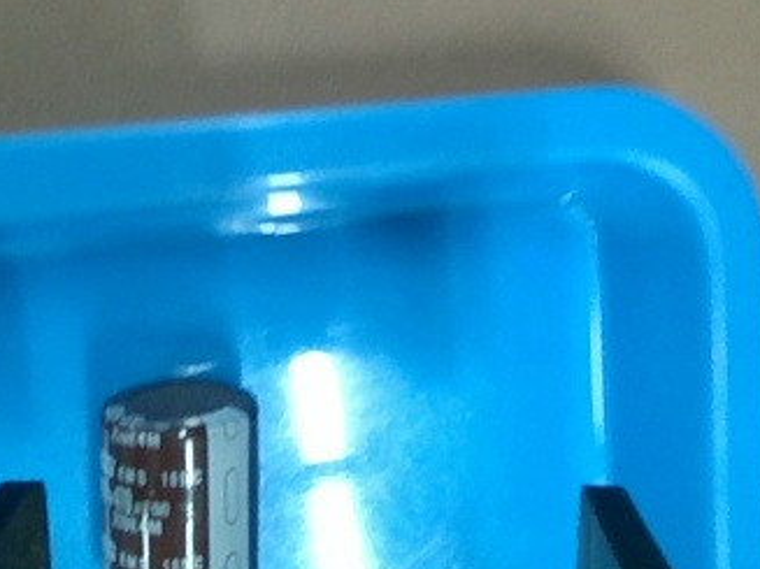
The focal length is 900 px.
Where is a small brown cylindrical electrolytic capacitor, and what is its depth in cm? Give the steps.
Location: (180, 521)
Endpoints: (103, 523), (256, 523)
Size in pixels = 256 - 103 = 153 px
Actual size ≈ 2.8 cm
Distance from the camera = focal length × actual size / size in pixels = 900 × 2.8 / 153 = 16.5 cm
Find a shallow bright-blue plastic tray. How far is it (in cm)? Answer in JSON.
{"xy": [689, 189], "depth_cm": 17.4}
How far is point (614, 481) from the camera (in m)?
0.210
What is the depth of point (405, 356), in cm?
19.7
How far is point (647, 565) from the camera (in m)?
0.123
